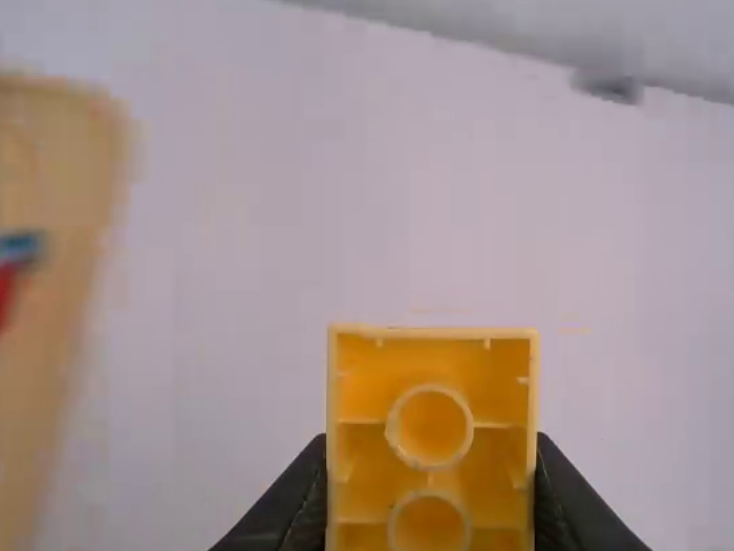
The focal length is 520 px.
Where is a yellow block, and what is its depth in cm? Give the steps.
Pixel: (431, 448)
Endpoints: (328, 457), (534, 461)
Span in pixels = sqrt((534 - 328)**2 + (461 - 457)**2) = 206 px
Real span ~ 3.1 cm
Depth = focal length * real span / span in pixels = 520 * 3.1 / 206 = 7.8 cm
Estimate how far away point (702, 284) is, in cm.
39.0
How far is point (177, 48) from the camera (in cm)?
34.2
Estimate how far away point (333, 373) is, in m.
0.08
